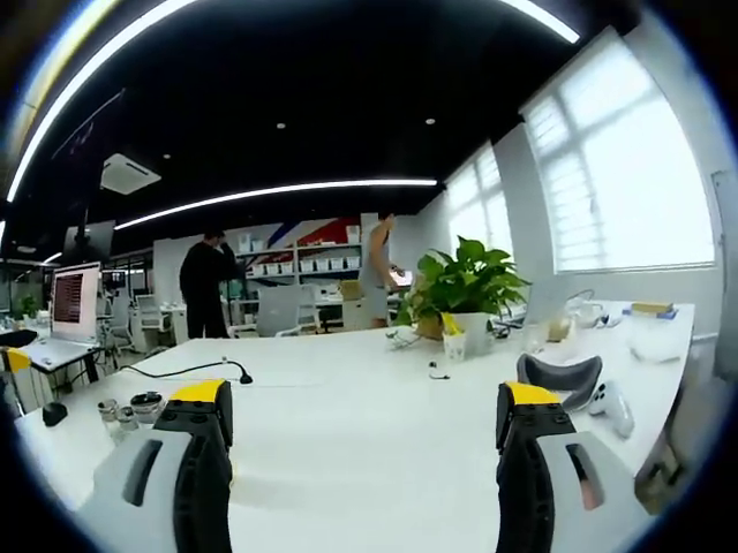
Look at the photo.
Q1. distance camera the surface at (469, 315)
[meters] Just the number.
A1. 0.66

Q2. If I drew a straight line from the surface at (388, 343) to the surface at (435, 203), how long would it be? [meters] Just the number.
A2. 4.34

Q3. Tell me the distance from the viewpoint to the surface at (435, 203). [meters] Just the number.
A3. 4.67

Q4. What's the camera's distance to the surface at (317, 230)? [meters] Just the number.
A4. 5.32

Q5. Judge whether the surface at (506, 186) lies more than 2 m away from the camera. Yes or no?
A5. yes

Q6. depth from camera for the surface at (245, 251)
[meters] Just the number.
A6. 5.05

